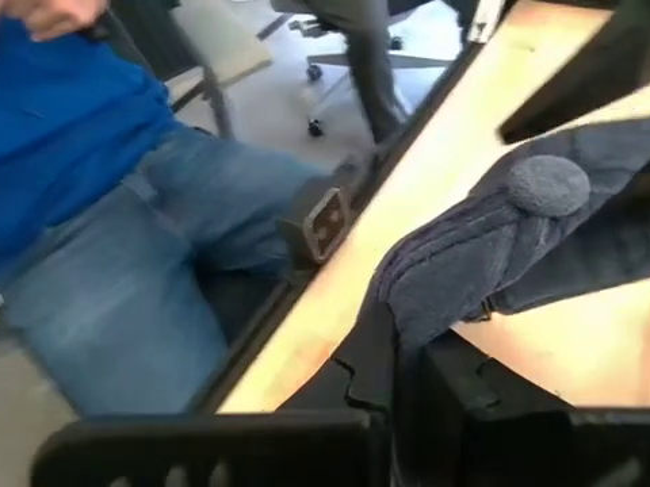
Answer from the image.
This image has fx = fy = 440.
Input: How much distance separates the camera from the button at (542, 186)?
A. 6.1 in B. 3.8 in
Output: B
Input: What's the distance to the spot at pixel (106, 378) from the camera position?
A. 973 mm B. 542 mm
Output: B
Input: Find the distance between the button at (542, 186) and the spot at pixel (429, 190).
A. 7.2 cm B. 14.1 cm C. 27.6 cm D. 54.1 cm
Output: C
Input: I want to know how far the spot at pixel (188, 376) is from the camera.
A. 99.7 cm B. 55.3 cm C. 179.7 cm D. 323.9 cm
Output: B
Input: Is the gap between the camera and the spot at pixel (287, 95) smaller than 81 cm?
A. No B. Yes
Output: A
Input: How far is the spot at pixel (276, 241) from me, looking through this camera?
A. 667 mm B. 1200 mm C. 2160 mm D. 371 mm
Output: A
